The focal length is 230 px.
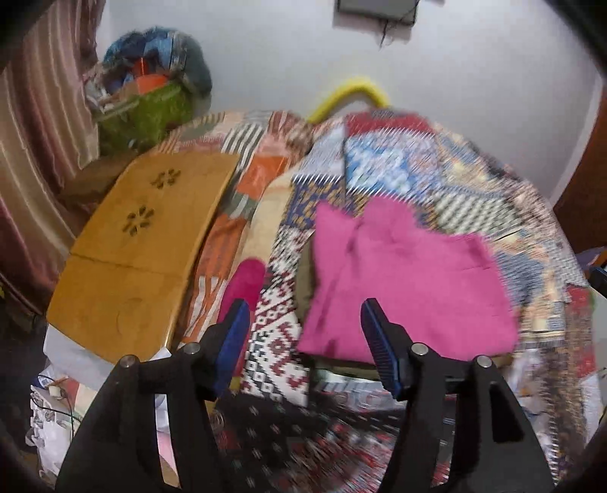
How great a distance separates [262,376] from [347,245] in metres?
0.15

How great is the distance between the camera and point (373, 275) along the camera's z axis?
0.20m

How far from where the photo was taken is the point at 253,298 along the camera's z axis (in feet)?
0.85

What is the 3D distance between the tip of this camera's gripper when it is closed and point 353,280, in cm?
7.6

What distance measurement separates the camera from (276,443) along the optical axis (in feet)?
0.41

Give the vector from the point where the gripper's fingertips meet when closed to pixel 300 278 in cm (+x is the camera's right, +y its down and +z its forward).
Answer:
(-0.4, 0.2, 12.0)

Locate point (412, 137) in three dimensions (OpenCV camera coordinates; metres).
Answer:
(0.247, -0.244, 0.452)

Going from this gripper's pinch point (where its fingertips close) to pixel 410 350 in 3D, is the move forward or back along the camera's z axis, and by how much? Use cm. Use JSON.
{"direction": "back", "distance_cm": 5.9}

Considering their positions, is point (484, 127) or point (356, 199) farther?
point (484, 127)

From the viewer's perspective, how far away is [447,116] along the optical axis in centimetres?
107.7

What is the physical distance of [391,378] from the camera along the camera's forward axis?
0.07 metres

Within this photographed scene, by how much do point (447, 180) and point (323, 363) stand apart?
1.405 ft

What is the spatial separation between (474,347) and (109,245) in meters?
0.57

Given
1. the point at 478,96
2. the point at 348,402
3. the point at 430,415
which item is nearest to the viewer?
the point at 430,415

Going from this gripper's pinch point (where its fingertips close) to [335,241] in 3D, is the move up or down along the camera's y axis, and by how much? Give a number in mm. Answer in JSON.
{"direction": "up", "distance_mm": 37}

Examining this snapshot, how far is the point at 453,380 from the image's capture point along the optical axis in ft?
0.19

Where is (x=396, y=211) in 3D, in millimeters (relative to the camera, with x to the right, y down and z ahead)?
(95, -33, 227)

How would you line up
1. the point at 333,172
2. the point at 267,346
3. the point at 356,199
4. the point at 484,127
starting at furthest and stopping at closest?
the point at 484,127 > the point at 333,172 > the point at 356,199 > the point at 267,346

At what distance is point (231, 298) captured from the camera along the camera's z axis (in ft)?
0.86

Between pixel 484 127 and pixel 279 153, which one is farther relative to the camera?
pixel 484 127

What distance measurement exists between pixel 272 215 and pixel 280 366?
243 millimetres

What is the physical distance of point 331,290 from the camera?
0.626ft

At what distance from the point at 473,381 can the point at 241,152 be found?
689 millimetres

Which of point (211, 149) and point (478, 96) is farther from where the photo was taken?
point (478, 96)

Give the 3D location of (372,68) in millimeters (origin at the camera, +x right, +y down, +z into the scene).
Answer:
(366, -944, 949)

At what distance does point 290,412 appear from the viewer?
0.14 metres

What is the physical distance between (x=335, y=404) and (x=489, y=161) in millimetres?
684
